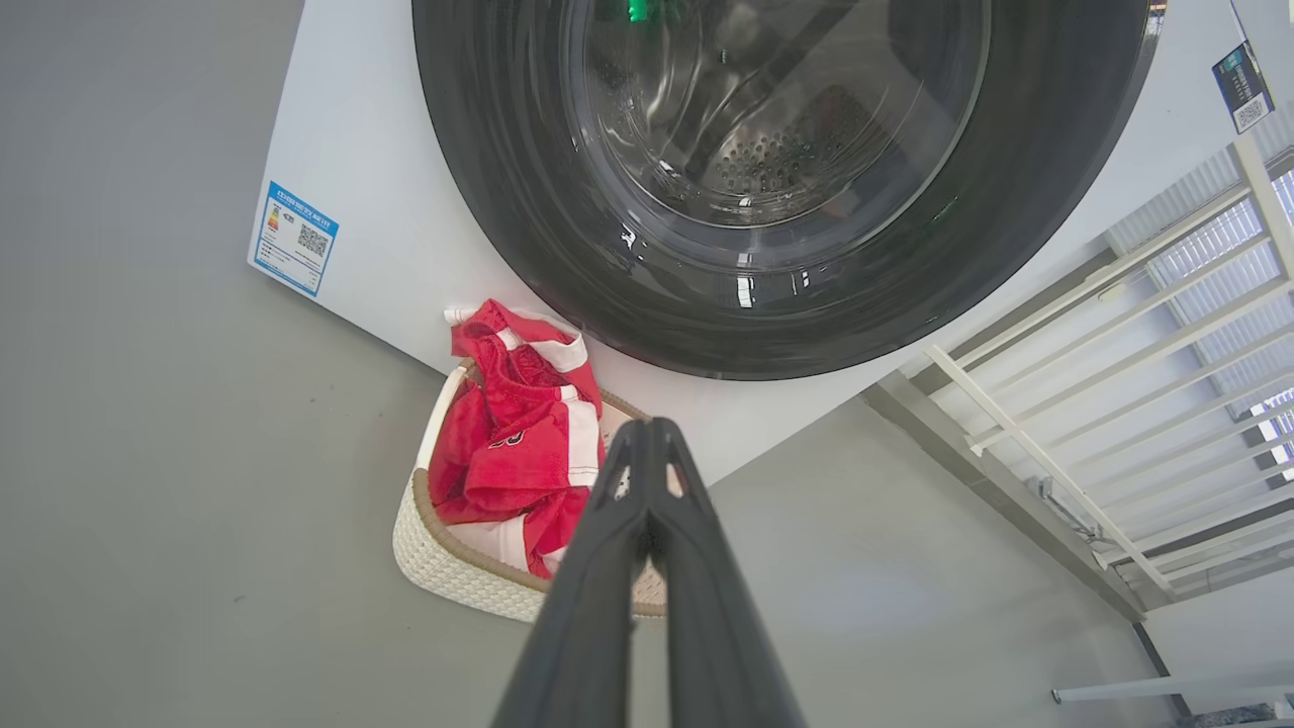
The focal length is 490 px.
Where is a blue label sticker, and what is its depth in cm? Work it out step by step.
Location: (298, 231)
Opposite edges: (260, 228), (331, 251)
Apparent span = √((331 - 260)² + (251 - 228)²) = 75 px
Real span ≈ 7.6 cm
Depth = focal length × real span / apparent span = 490 × 7.6 / 75 = 49.7 cm
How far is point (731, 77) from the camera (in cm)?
37.8
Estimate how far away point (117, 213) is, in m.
0.457
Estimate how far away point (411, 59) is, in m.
0.361
